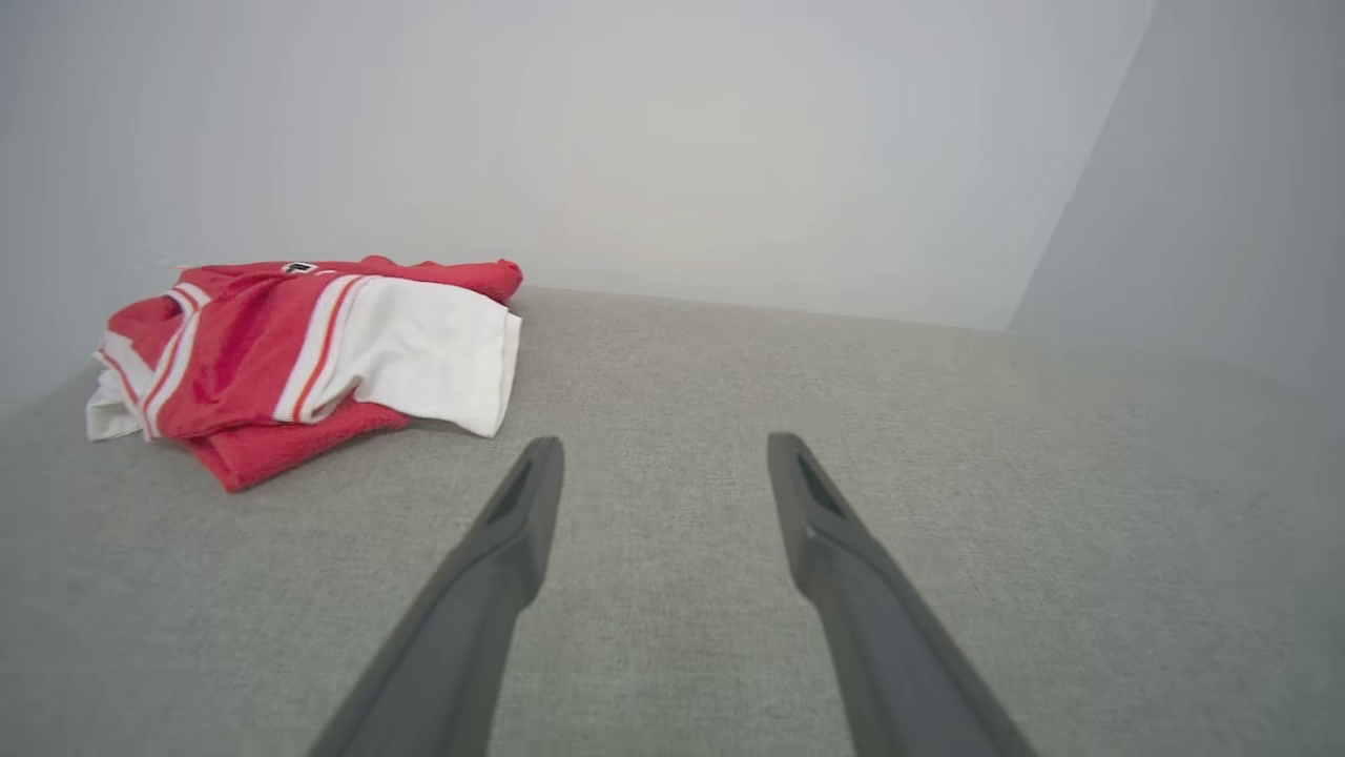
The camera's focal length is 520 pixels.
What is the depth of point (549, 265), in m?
0.665
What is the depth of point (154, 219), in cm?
61.7
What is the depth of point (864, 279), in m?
0.686
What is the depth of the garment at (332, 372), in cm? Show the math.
Actual span ≈ 22.8 cm
Edges: (99, 384), (514, 363)
Span in pixels = √((514 - 99)² + (384 - 363)²) = 416 px
Depth = focal length · actual span / span in pixels = 520 · 22.8 / 416 = 28.5 cm
